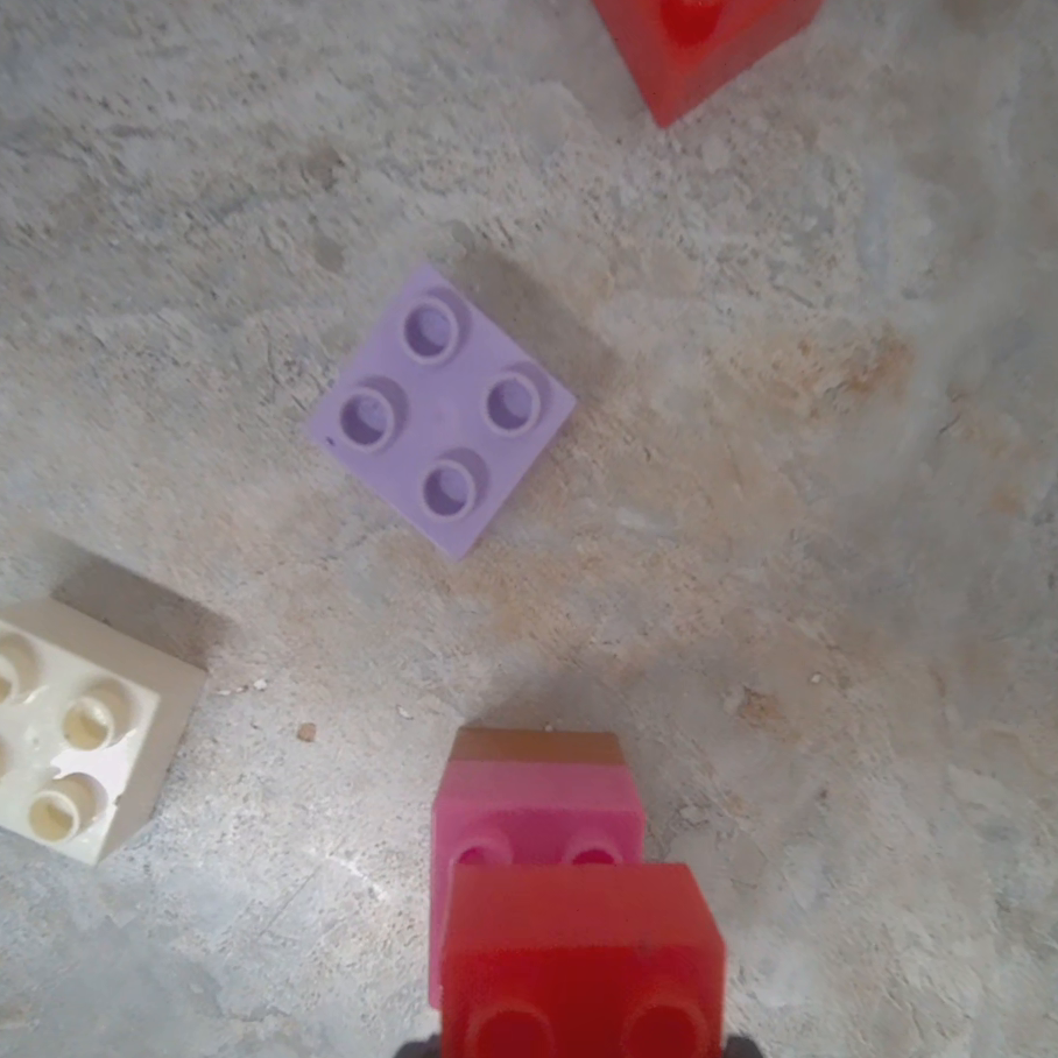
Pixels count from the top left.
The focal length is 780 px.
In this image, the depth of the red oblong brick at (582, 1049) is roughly 8.3 cm.
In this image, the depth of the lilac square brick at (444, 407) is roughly 12.6 cm.
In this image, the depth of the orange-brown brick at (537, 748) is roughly 14.4 cm.
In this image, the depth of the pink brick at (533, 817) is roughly 12.2 cm.
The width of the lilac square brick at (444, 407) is 3.2 cm.
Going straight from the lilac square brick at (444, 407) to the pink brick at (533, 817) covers 6.2 cm.
